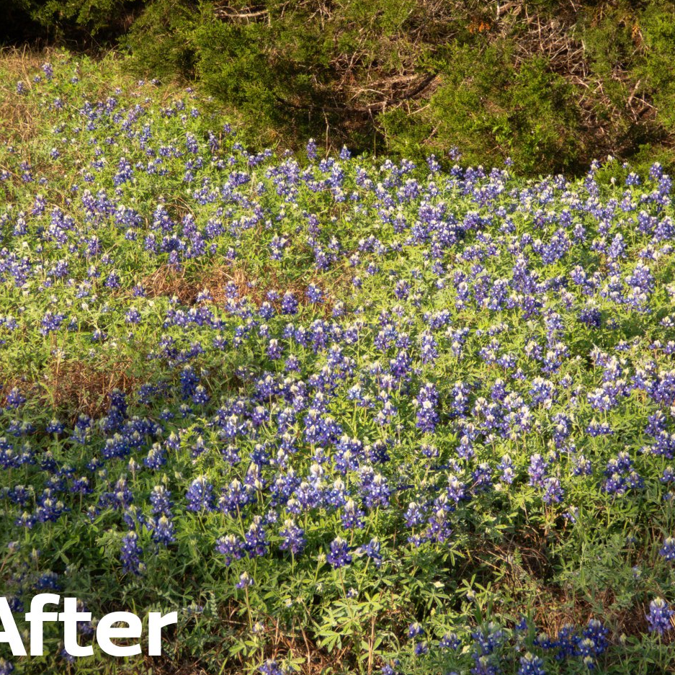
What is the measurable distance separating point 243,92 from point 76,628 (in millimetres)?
5763

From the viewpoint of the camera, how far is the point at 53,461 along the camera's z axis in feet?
11.9

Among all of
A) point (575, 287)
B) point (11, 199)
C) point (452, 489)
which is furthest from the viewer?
point (11, 199)

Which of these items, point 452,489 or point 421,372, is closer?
point 452,489

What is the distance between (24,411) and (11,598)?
1.48 meters

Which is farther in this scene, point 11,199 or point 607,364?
point 11,199

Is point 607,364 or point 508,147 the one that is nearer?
point 607,364

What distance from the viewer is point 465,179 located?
7333 millimetres

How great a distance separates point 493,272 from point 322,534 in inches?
104

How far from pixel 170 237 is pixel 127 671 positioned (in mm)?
3690

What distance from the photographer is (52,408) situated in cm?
427

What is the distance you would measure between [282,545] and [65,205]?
4.41 meters

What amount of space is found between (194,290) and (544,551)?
10.2 ft

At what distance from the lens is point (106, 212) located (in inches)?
249

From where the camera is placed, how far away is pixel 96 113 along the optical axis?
8504 millimetres

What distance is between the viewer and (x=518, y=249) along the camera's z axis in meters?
5.65

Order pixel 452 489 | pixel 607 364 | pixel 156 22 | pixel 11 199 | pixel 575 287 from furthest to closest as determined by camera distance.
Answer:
pixel 156 22 > pixel 11 199 > pixel 575 287 > pixel 607 364 > pixel 452 489

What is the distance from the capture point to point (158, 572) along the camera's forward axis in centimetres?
318

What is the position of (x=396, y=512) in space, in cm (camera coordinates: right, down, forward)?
(25, 73, 344)

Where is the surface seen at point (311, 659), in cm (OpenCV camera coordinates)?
(-9, 118, 300)

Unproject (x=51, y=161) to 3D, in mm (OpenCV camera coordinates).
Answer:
(-2625, -1620, 7437)

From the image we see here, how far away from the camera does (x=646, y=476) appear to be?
3756 mm

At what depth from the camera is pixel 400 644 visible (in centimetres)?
305
